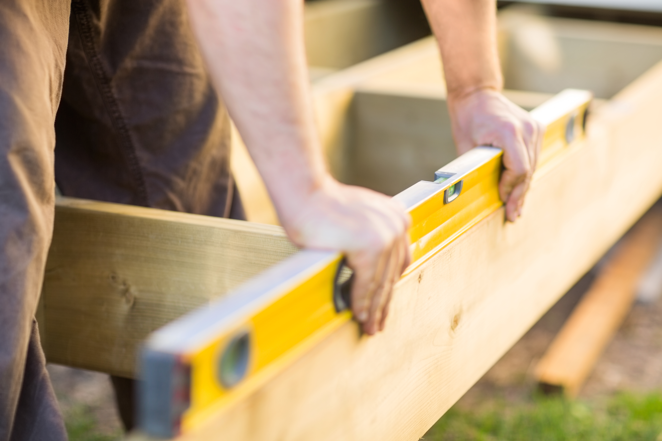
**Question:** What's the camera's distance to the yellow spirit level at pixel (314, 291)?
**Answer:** Approximately 1.34 m.

